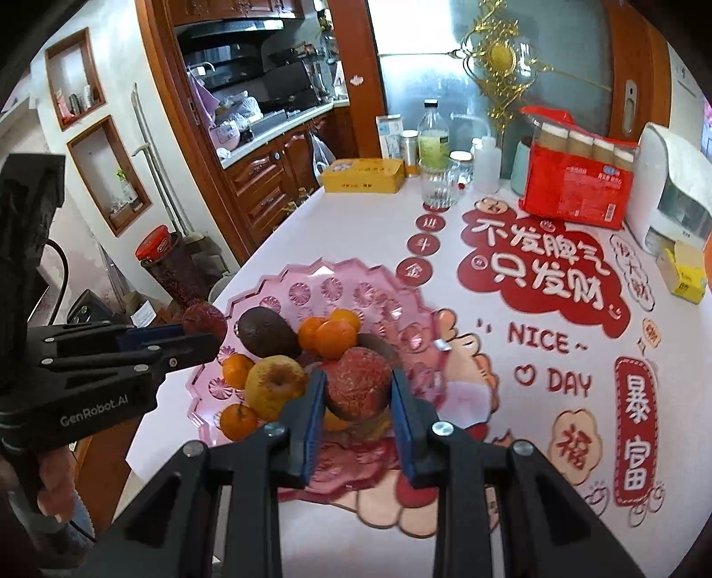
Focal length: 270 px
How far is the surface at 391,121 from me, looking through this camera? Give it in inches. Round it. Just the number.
23

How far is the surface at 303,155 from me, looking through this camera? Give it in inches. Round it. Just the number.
64

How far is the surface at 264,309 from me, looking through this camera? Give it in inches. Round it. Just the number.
12

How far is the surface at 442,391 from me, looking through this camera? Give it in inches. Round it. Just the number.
8

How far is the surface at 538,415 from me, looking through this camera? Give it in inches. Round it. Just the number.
9

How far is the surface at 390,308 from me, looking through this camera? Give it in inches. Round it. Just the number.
12

